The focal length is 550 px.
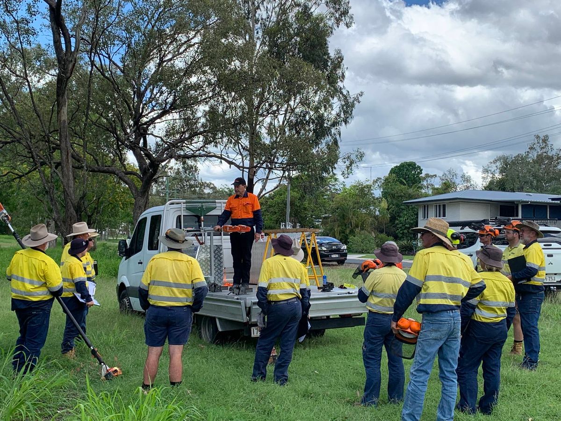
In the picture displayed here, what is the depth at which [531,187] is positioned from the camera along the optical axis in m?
57.9

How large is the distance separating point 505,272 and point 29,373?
5.90 m

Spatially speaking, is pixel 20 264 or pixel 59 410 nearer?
pixel 59 410

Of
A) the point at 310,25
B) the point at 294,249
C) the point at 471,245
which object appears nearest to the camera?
the point at 294,249

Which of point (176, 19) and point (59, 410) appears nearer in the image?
point (59, 410)

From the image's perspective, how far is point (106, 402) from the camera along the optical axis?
183 inches

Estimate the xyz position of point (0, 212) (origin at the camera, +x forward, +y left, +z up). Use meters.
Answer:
(6.79, 3.44, -0.02)

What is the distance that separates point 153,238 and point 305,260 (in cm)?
440

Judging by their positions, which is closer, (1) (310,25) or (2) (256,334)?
(2) (256,334)

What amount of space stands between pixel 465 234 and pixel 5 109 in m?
17.7

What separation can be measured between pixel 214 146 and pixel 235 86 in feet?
8.63

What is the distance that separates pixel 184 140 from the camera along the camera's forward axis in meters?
21.2

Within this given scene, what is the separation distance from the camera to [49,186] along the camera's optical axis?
1744 centimetres

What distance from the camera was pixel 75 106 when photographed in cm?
2102

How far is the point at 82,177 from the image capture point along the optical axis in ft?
77.8

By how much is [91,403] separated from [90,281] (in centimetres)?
357

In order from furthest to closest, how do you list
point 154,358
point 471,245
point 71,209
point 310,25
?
1. point 310,25
2. point 71,209
3. point 471,245
4. point 154,358

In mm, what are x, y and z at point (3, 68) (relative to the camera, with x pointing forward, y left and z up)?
(18328, 9206, 4731)

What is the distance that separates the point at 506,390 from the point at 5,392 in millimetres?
4949

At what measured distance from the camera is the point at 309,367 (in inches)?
276

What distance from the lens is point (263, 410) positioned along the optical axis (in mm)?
5242

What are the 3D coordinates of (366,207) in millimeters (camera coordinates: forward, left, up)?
(43469, -6762, 240)

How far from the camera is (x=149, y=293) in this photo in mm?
5746
